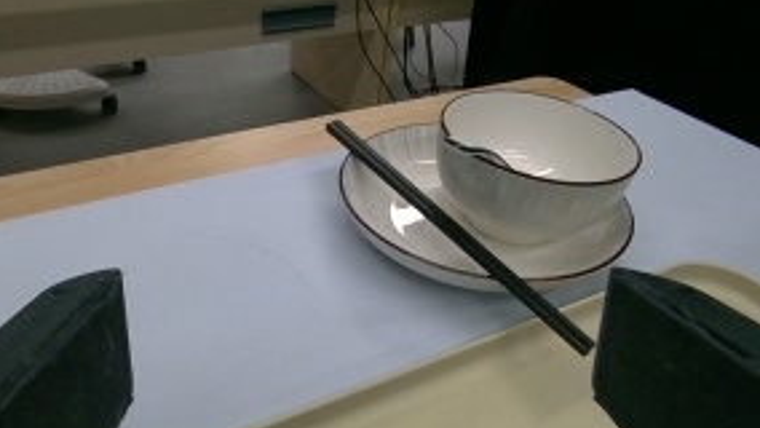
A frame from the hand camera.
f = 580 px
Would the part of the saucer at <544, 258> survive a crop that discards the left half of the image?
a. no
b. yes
b
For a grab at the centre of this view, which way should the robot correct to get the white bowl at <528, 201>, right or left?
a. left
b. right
b
